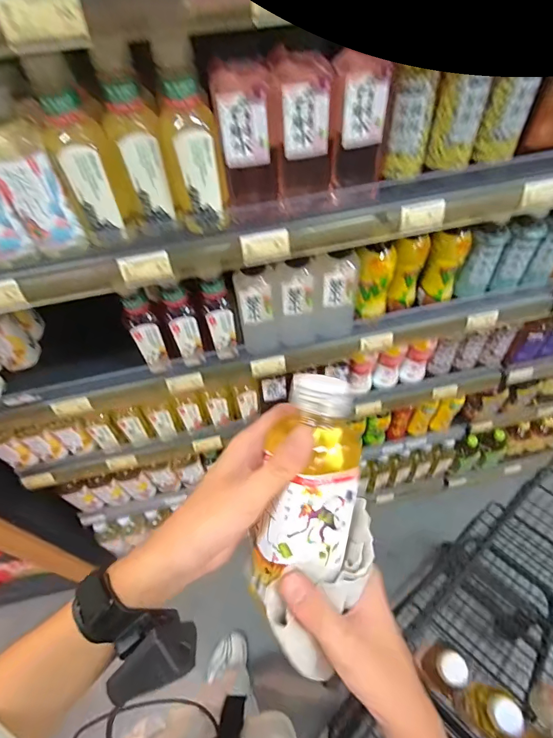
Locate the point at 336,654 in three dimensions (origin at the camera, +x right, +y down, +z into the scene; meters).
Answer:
(0.041, 0.194, 0.276)

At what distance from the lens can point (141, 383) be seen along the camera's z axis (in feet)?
2.596

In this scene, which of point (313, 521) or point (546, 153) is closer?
point (313, 521)

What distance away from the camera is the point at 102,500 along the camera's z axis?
1.127 metres

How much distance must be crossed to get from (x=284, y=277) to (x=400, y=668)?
0.517 m

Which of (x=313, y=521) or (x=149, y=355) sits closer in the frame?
(x=313, y=521)

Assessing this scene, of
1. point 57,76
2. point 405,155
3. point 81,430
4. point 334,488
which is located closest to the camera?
point 334,488

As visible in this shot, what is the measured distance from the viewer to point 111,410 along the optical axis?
863 millimetres

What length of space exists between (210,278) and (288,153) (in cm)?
21.8

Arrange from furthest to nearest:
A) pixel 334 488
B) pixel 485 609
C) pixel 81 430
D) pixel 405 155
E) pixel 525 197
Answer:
1. pixel 485 609
2. pixel 81 430
3. pixel 525 197
4. pixel 405 155
5. pixel 334 488

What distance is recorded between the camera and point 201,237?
0.555 meters

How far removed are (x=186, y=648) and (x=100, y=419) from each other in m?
0.678

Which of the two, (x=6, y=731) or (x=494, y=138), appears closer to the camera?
(x=6, y=731)

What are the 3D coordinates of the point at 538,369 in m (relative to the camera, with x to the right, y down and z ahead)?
(0.716, 0.002, 1.105)

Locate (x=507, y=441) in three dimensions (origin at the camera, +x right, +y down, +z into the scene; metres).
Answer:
(0.840, 0.264, 1.474)

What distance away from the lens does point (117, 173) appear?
0.514 metres

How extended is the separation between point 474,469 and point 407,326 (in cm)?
96.5

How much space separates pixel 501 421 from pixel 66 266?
131.5 centimetres

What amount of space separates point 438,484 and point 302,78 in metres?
1.470

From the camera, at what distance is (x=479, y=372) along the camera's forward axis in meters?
1.049

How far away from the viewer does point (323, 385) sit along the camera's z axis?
0.284 meters

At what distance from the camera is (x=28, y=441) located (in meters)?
0.874

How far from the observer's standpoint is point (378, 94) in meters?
0.468
